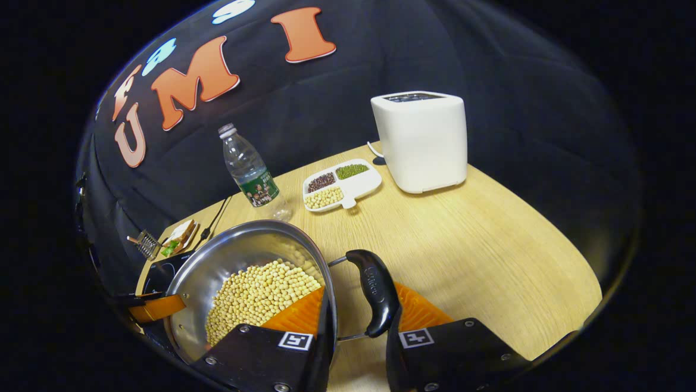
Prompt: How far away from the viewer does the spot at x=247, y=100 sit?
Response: Roughly 47 cm

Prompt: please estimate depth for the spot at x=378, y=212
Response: Roughly 30 cm

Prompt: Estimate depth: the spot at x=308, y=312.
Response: Roughly 9 cm

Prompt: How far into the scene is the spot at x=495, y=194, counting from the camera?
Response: Roughly 25 cm

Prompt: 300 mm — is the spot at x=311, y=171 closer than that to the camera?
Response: No

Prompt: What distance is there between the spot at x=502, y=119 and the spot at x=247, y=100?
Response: Roughly 86 cm

